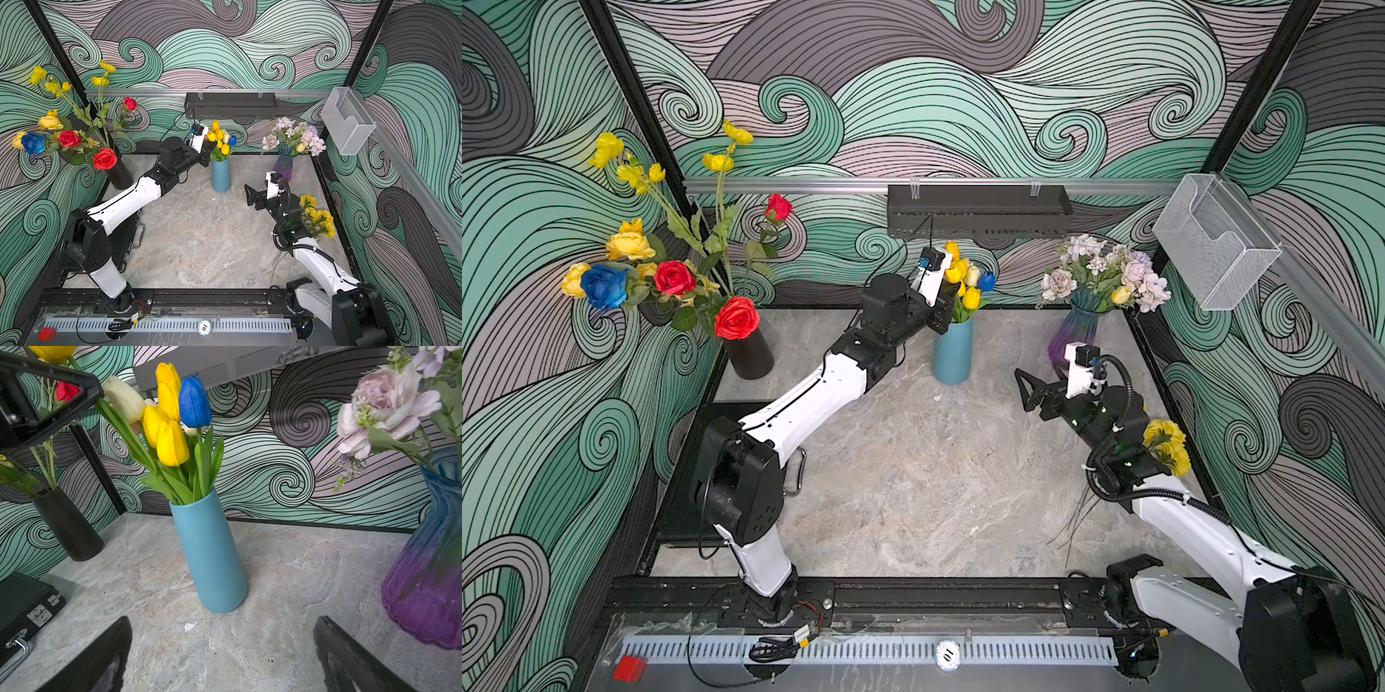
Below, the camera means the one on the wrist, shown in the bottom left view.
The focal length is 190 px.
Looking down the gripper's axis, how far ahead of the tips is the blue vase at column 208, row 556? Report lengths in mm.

About 173 millimeters

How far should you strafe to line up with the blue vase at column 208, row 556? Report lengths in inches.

Left: 0.7 inches

